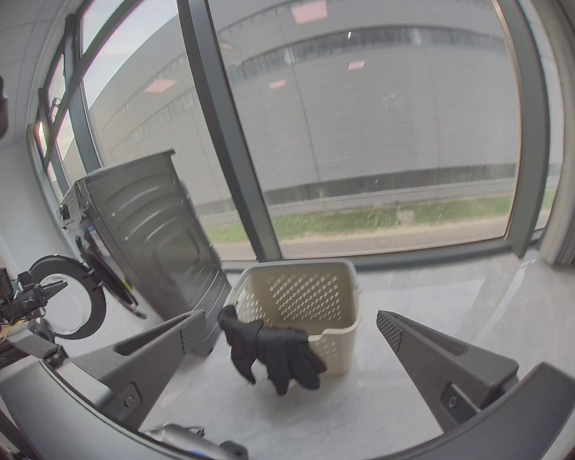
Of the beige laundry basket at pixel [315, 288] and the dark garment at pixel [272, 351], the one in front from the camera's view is the dark garment.
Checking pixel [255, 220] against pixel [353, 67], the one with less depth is pixel [353, 67].
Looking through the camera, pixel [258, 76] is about 62 cm away.
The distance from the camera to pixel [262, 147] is 80 cm.
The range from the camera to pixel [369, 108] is 60 cm.
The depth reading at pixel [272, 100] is 67 cm.
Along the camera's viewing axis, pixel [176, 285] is 61 cm out.
